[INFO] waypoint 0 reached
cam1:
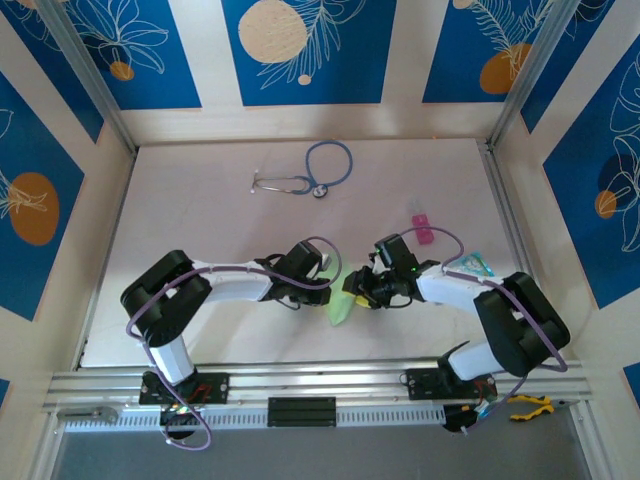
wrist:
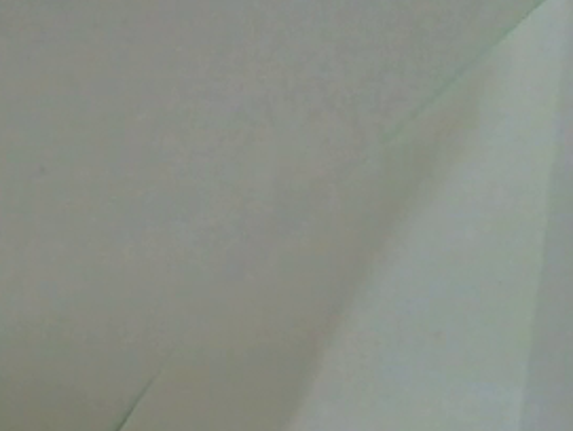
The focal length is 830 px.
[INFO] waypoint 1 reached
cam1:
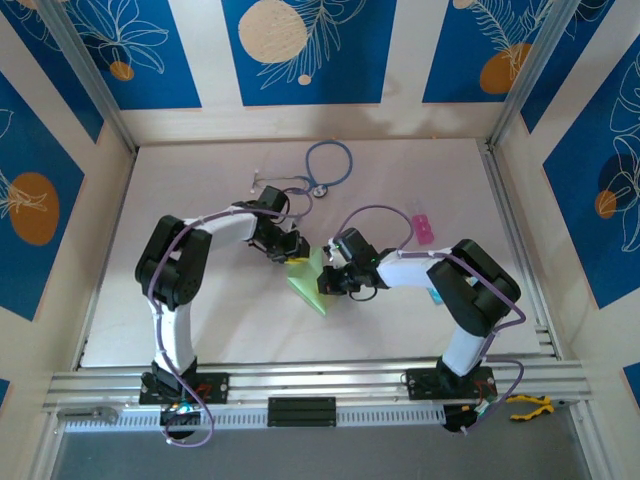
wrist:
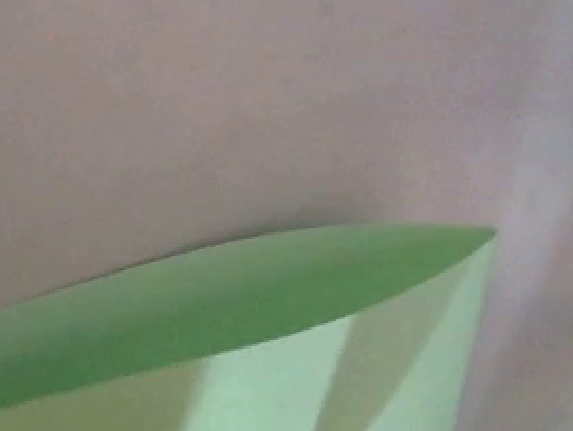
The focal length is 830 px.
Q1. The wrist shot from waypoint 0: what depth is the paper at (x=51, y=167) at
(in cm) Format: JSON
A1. {"value_cm": 7.9}

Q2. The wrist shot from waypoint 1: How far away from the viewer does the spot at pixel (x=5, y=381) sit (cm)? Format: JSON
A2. {"value_cm": 7.8}

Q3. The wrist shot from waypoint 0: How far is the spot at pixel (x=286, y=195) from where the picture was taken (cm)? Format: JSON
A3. {"value_cm": 9.6}

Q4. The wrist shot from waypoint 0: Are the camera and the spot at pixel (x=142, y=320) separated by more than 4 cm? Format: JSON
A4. {"value": true}

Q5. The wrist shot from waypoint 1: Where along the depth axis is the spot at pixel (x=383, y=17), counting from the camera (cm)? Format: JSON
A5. {"value_cm": 10.3}

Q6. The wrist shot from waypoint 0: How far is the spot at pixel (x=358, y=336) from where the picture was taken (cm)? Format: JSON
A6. {"value_cm": 9.9}

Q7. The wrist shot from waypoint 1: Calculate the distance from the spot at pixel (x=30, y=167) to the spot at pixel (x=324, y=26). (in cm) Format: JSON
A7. {"value_cm": 3.8}

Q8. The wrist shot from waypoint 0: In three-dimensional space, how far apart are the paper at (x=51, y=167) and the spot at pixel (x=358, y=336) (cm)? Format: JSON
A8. {"value_cm": 4.2}

